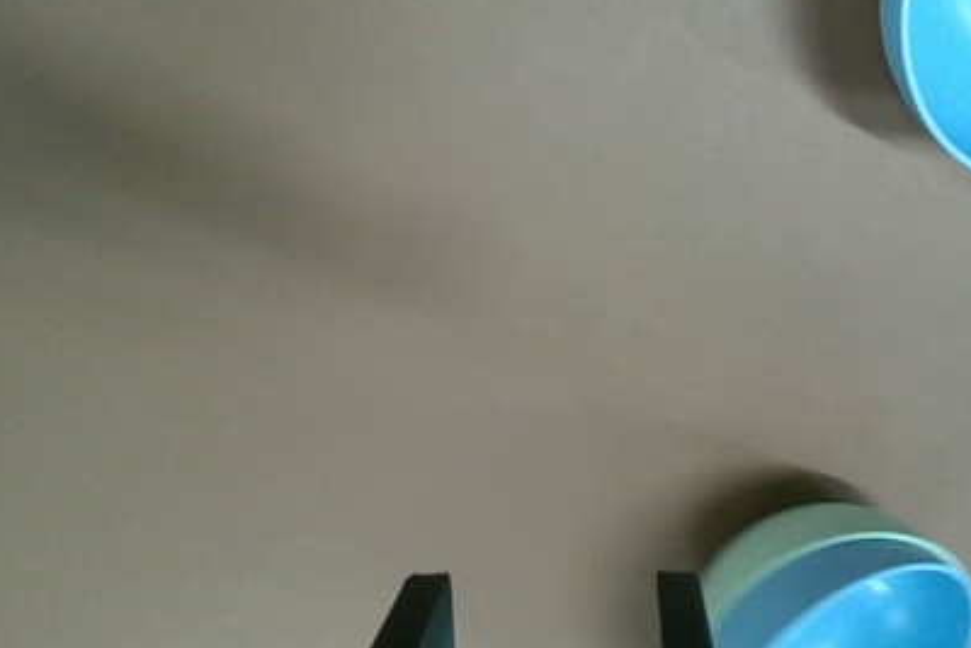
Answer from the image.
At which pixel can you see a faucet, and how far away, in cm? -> This photo doesn't show any faucet.
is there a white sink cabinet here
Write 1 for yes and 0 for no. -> 0
